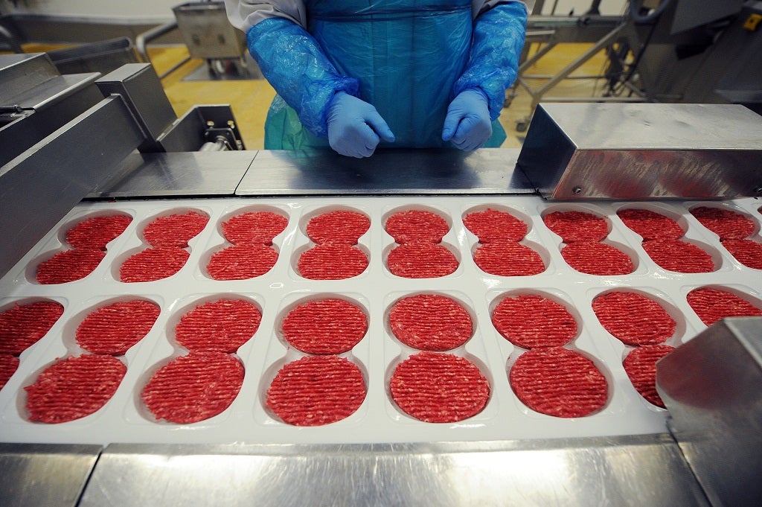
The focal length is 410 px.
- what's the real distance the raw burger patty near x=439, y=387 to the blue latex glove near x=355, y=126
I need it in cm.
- 39.0 centimeters
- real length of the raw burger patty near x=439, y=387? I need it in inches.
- 4.4 inches
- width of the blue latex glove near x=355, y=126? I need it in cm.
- 9.7 centimeters
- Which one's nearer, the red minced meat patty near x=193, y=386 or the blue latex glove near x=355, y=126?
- the red minced meat patty
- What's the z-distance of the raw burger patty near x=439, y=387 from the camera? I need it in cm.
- 46.0 centimeters
